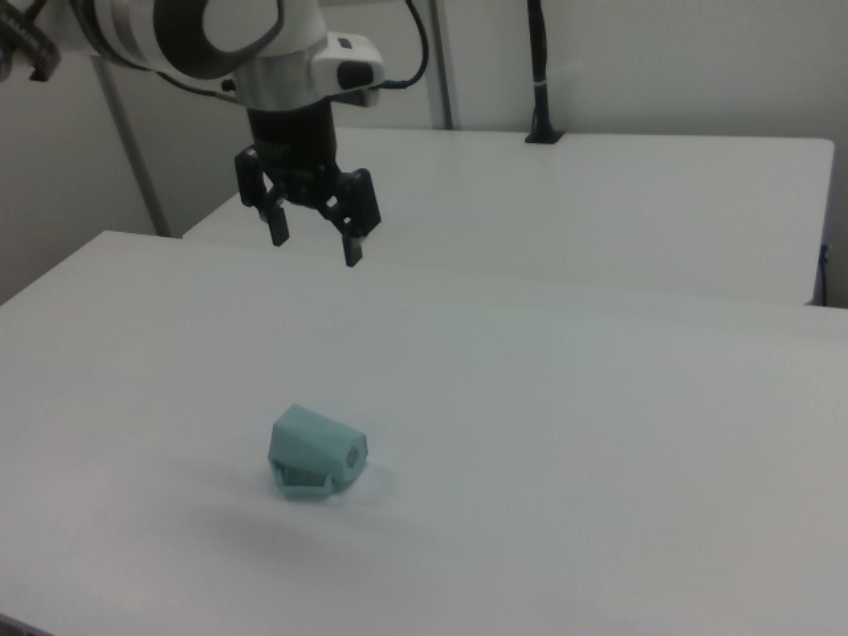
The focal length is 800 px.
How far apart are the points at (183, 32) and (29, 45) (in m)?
0.12
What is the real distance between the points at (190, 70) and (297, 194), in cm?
20.3
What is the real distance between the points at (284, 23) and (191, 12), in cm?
10.1
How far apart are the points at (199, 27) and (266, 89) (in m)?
0.11
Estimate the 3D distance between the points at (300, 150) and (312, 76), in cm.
6.9
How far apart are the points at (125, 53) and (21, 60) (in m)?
0.07
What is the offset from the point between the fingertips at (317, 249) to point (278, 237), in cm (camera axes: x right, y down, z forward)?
-4.1, -1.3, 1.0
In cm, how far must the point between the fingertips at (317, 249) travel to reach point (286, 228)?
4.5
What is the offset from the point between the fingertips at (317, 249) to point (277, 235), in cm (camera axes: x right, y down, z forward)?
-4.2, -1.6, 0.7
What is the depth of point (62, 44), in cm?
61.3
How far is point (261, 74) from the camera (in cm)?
66.0
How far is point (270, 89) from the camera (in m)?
0.67
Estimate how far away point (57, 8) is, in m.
0.60
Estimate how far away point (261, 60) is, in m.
0.65
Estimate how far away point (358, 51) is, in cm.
69.9
